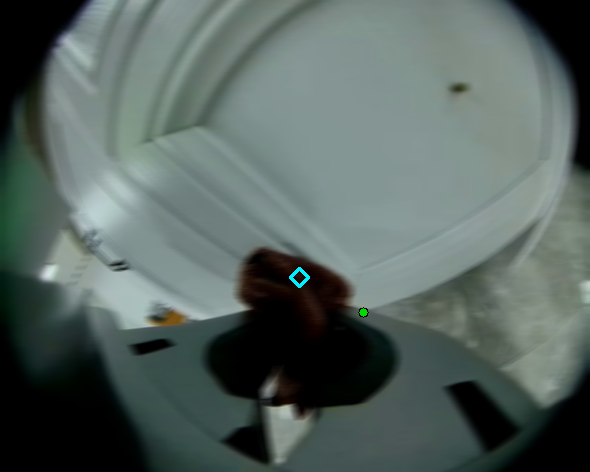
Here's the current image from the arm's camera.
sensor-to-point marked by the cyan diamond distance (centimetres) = 7
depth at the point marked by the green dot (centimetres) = 6
